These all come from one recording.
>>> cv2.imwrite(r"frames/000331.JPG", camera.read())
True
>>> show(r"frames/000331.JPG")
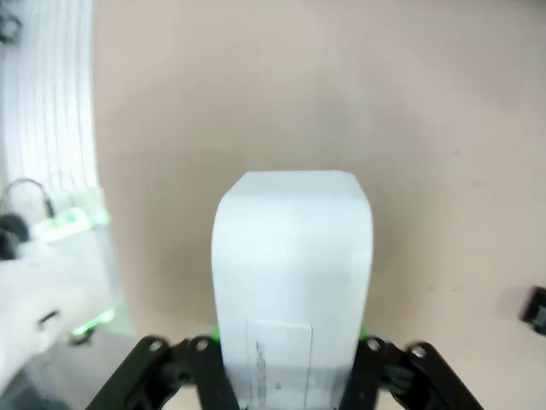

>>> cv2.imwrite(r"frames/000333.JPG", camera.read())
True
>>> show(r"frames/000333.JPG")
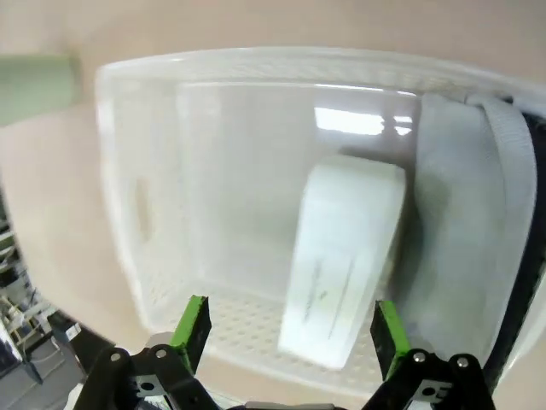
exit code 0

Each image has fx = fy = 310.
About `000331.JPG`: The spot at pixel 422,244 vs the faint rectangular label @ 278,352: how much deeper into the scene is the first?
9.4 cm

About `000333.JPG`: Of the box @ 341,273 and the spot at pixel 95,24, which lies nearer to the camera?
the box @ 341,273

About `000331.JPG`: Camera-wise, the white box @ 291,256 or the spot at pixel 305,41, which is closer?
the white box @ 291,256

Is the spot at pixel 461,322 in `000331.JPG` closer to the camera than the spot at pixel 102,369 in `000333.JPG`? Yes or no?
no

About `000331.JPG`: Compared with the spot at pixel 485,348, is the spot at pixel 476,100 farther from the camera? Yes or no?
no

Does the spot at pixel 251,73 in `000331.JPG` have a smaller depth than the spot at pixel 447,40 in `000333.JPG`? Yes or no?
no

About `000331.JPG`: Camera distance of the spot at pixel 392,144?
17.4 cm

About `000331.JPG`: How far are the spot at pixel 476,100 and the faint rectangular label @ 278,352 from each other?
17.6 cm

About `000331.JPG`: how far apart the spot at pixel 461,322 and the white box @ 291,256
18.6 cm

